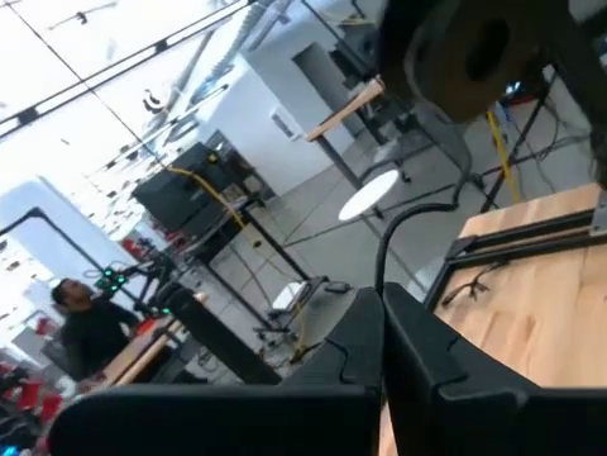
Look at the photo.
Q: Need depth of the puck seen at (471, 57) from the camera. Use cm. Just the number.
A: 16
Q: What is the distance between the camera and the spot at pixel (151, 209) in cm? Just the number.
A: 269
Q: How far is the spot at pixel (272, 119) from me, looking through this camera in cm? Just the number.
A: 517
